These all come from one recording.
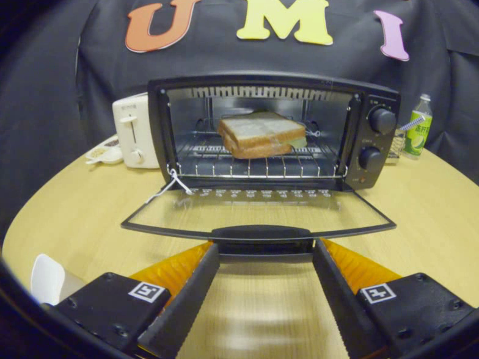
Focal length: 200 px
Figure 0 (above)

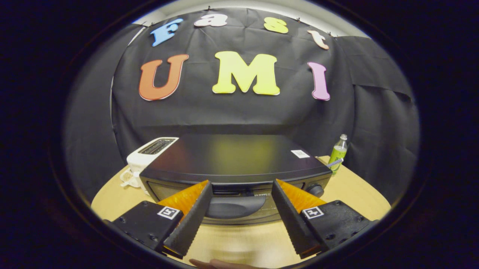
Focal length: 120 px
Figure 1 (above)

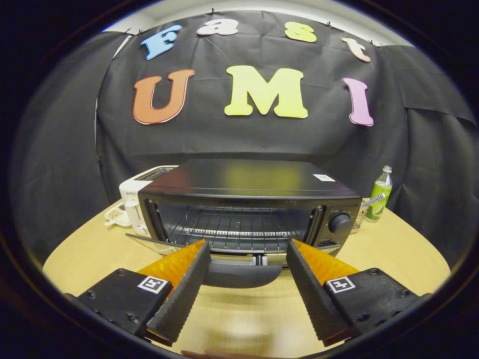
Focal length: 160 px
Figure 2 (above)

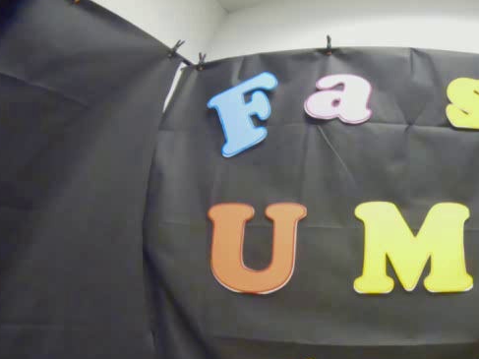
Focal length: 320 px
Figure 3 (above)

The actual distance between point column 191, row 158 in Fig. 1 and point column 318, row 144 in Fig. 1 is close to 75.3 centimetres.
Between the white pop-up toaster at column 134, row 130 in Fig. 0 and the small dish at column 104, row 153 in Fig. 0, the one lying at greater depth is the small dish.
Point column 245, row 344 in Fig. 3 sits 87.1 centimetres from the camera.
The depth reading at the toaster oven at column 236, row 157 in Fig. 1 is 21.7 centimetres.
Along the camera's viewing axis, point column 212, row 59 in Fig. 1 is 51.1 centimetres out.
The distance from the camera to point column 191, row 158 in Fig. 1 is 20.1 centimetres.
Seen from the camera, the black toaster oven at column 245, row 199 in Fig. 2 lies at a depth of 19.2 centimetres.
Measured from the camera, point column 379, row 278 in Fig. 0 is 7.4 centimetres away.
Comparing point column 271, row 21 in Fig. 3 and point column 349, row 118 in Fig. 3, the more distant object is point column 271, row 21 in Fig. 3.
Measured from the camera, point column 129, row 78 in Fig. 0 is 58.6 centimetres away.
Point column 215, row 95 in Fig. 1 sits 54.5 centimetres from the camera.
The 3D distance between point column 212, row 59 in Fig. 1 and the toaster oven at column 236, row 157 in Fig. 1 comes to 62.4 centimetres.
